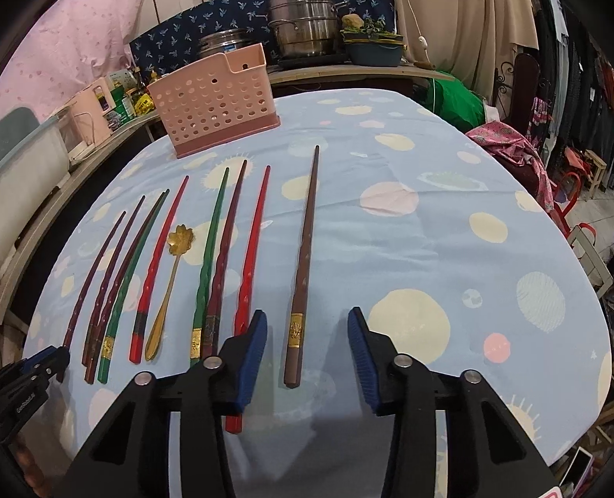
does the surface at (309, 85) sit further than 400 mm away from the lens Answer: Yes
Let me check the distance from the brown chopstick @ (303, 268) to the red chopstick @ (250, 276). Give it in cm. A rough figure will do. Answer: Approx. 4 cm
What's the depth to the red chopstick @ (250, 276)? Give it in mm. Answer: Approx. 154 mm
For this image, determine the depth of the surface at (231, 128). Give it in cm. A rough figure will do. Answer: Approx. 33 cm
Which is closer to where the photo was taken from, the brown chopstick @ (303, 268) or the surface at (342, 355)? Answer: The surface at (342, 355)
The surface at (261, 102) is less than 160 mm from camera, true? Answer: No
